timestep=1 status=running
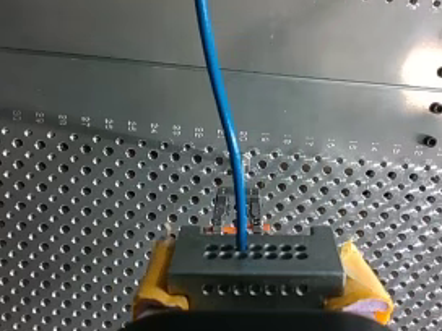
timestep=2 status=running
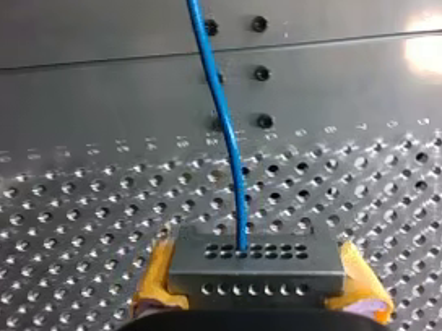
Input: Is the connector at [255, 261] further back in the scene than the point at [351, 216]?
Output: no
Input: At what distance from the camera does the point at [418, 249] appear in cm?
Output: 34.1
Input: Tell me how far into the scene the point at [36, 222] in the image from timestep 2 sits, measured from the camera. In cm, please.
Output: 35.0
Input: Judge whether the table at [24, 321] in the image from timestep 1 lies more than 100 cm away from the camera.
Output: no
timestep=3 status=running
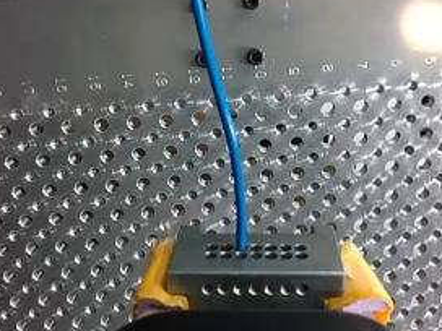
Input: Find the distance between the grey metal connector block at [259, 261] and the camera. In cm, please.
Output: 11.7
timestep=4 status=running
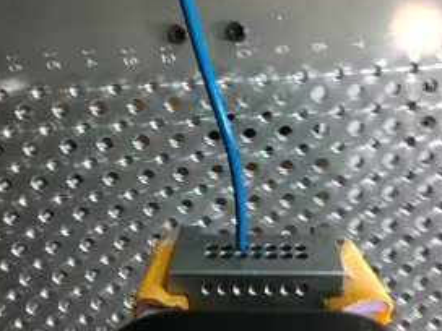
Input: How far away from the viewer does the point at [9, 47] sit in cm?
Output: 26.4
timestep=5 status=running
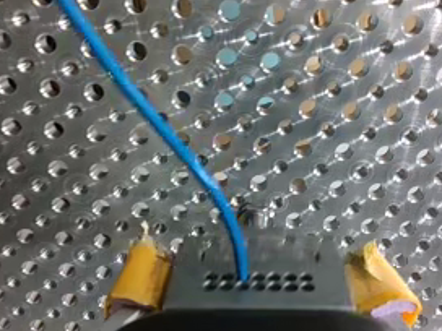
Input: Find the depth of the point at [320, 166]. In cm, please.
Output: 24.2
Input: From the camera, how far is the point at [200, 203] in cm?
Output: 25.3
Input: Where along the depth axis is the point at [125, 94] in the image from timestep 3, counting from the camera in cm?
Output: 30.3
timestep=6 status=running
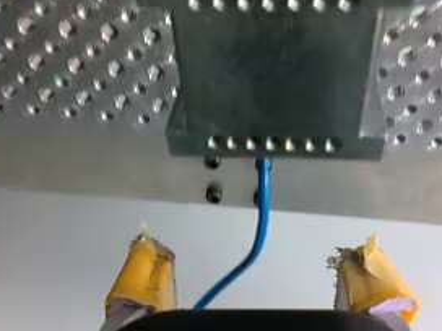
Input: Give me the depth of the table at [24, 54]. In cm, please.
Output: 25.5
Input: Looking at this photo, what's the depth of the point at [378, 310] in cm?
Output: 10.9
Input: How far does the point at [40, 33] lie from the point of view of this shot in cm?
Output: 24.5
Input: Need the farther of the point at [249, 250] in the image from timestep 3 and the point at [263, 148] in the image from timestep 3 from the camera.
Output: point at [263, 148] in the image from timestep 3
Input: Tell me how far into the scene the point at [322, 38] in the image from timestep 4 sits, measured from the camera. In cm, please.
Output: 25.8
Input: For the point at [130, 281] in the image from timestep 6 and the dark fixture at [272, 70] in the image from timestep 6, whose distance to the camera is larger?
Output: point at [130, 281] in the image from timestep 6
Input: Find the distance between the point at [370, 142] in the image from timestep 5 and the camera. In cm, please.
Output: 23.5
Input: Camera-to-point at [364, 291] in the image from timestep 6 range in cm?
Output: 11.4
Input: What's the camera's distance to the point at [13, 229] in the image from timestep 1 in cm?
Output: 47.3
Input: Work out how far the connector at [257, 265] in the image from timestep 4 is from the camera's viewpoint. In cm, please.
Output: 11.5
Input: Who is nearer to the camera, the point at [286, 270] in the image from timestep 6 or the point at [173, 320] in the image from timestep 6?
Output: point at [173, 320] in the image from timestep 6
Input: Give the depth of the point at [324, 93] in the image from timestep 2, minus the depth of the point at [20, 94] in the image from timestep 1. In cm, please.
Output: -12.2
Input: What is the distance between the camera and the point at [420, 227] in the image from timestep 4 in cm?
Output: 28.7
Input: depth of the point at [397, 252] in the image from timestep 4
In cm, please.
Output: 29.1
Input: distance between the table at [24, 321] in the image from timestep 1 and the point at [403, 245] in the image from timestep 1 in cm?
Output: 38.4
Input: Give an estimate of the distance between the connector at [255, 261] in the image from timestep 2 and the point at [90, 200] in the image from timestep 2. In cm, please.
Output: 24.9
